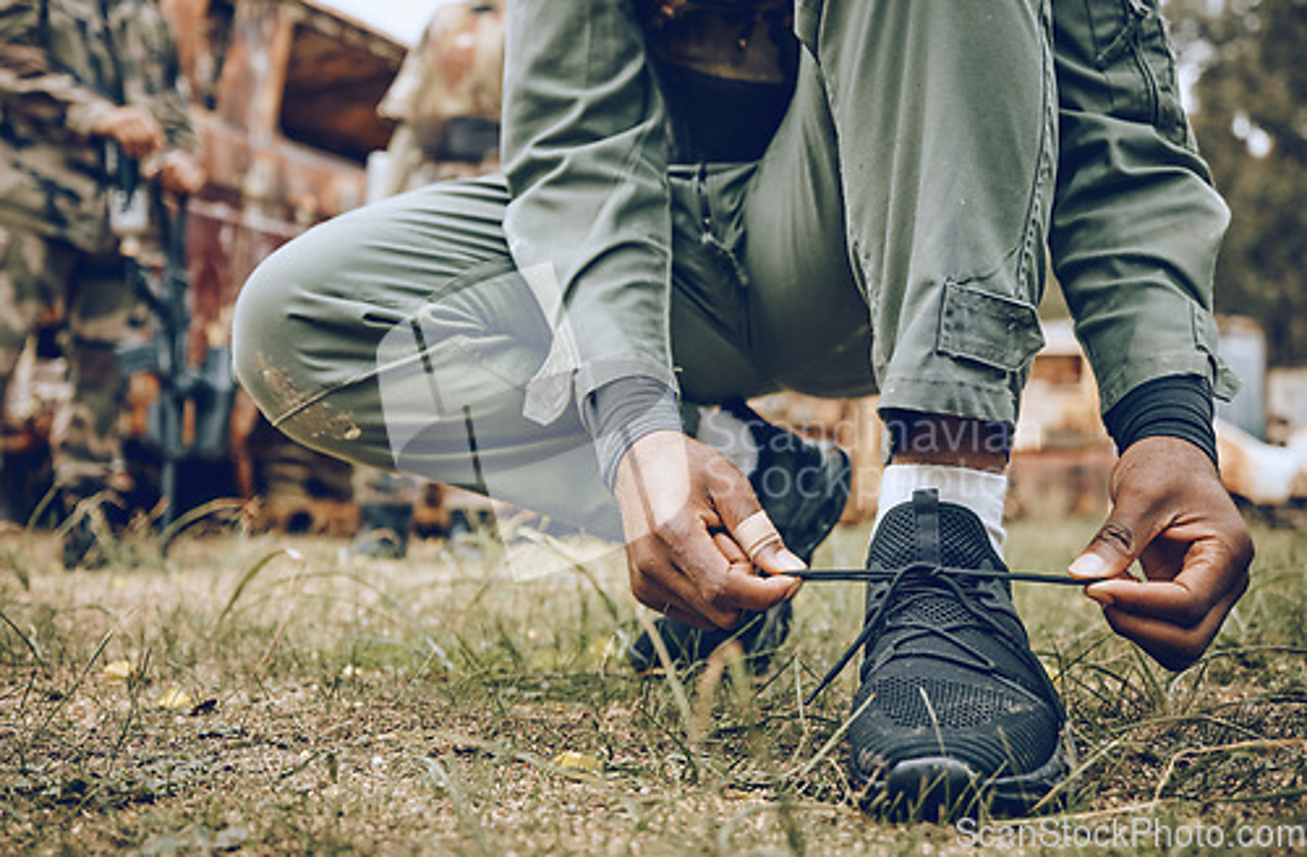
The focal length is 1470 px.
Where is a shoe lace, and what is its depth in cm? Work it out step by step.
Position in the image: (924, 586)
Endpoints: (793, 576), (1107, 578)
Apparent size = √((1107 - 793)² + (578 - 576)²) = 314 px
Actual size ≈ 18.7 cm
Distance = focal length · actual size / apparent size = 1470 · 18.7 / 314 = 87.5 cm
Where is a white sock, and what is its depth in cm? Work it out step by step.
Position in the image: (952, 492)
Endpoints: (882, 479), (1002, 505)
Apparent size = √((1002 - 882)² + (505 - 479)²) = 123 px
Actual size ≈ 7.4 cm
Distance = focal length · actual size / apparent size = 1470 · 7.4 / 123 = 88.4 cm
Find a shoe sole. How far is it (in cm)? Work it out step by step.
Position in the image: (963, 790)
Endpoints: (866, 795), (1065, 779)
Apparent size = √((1065 - 866)² + (795 - 779)²) = 200 px
Actual size ≈ 10.7 cm
Distance = focal length · actual size / apparent size = 1470 · 10.7 / 200 = 78.6 cm
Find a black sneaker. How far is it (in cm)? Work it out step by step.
Position in the image: (950, 678)
Endpoints: (921, 492), (971, 813)
Apparent size = √((971 - 921)² + (813 - 492)²) = 325 px
Actual size ≈ 18.5 cm
Distance = focal length · actual size / apparent size = 1470 · 18.5 / 325 = 83.7 cm
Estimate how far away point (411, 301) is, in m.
1.14
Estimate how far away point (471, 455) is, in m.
1.17
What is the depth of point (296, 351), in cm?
112.8
